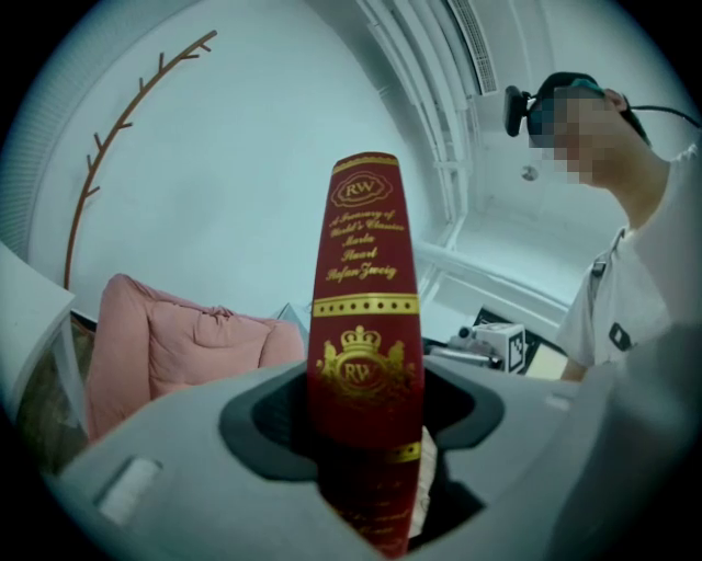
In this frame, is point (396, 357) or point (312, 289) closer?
point (396, 357)

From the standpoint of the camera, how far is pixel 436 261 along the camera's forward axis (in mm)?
1987

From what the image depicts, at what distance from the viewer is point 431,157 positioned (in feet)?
5.640

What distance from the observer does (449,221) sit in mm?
2124

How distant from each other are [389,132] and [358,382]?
1.810 metres

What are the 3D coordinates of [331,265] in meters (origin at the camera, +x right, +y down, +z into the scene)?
(-0.013, -0.008, 0.090)

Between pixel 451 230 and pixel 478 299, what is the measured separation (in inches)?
39.59

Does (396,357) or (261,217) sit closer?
(396,357)

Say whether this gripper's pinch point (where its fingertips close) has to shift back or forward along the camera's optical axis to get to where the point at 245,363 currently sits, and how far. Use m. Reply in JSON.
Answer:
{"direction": "forward", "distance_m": 0.335}

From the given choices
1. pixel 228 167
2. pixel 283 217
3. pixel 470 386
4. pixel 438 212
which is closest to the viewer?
pixel 470 386

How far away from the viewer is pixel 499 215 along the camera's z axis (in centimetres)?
186.7

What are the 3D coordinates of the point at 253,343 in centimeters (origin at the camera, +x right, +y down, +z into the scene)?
(-33.2, 20.7, 47.3)

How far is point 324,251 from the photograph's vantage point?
9.6 centimetres

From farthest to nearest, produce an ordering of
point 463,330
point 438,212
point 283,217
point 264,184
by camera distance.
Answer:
1. point 438,212
2. point 283,217
3. point 264,184
4. point 463,330

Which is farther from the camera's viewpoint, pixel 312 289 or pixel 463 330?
pixel 312 289

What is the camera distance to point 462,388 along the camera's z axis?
0.207ft

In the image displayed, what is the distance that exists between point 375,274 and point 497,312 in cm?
255.1

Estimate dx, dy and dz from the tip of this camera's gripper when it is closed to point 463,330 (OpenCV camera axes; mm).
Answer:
(149, 20, 102)

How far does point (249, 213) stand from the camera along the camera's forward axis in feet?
2.685

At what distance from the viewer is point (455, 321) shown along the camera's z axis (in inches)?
76.53

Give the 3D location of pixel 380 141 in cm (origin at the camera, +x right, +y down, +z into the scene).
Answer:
(21.1, -119.6, 117.1)

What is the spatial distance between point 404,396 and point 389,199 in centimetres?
10.8

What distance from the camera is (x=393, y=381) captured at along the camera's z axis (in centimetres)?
7.0

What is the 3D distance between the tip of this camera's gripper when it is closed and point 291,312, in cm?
115.8

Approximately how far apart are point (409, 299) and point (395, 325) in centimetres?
1.5

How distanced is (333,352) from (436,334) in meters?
2.308

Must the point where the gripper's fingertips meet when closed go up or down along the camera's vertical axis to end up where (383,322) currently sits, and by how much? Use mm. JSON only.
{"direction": "up", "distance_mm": 34}
